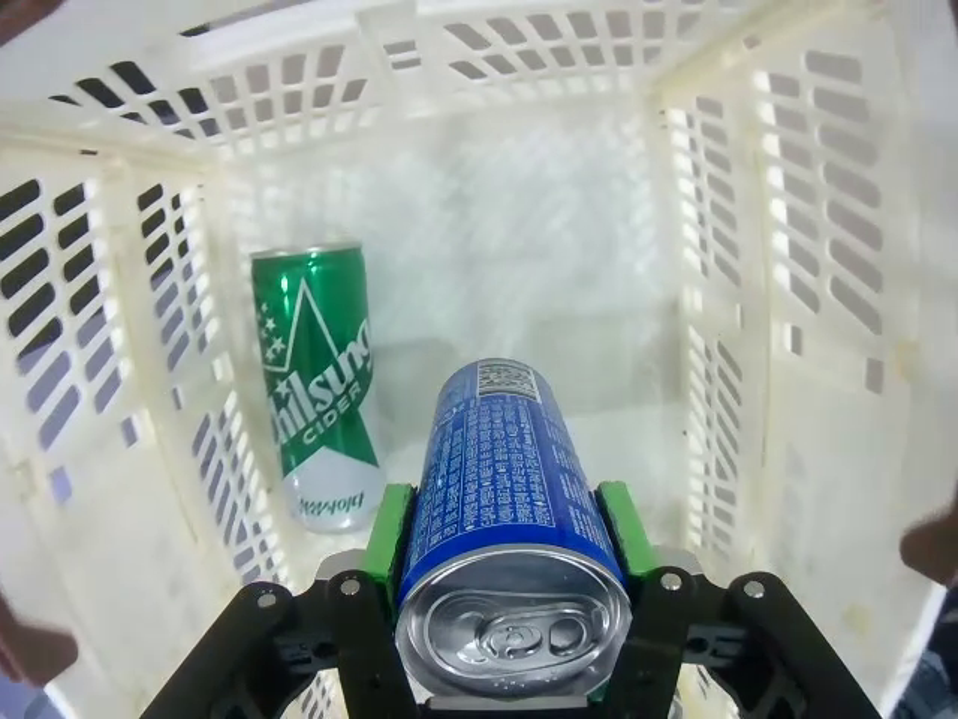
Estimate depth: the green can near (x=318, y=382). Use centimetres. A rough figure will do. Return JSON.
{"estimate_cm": 23}
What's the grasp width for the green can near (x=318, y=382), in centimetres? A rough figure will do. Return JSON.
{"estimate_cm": 5}
